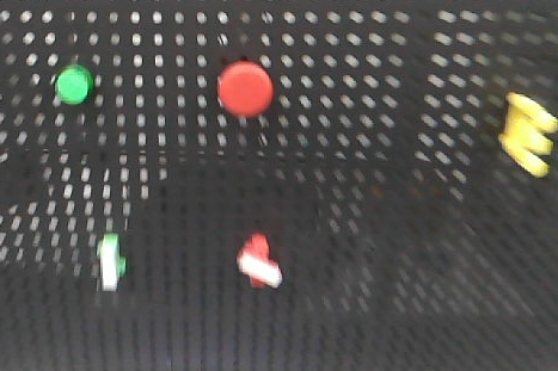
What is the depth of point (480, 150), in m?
0.467
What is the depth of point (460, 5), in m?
0.415
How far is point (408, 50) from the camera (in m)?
0.433
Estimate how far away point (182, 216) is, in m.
0.498
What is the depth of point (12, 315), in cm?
55.6
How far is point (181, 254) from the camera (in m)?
0.514
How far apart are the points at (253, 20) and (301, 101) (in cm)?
7.2
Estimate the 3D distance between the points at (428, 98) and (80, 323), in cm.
36.6
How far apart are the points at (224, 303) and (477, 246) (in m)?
0.225
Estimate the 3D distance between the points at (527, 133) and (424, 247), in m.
0.130
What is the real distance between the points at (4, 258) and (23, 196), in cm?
6.9
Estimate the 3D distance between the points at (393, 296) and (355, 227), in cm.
8.4
